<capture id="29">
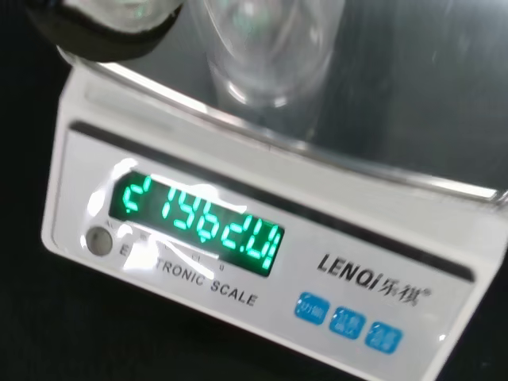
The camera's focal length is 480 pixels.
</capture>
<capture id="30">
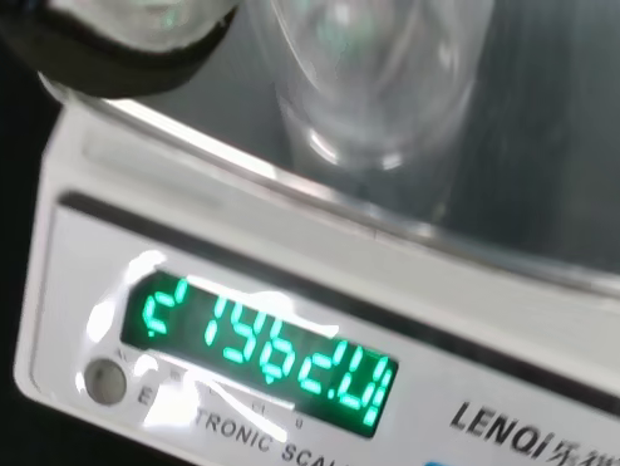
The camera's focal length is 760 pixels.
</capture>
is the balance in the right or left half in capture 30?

right

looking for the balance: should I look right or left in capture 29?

right

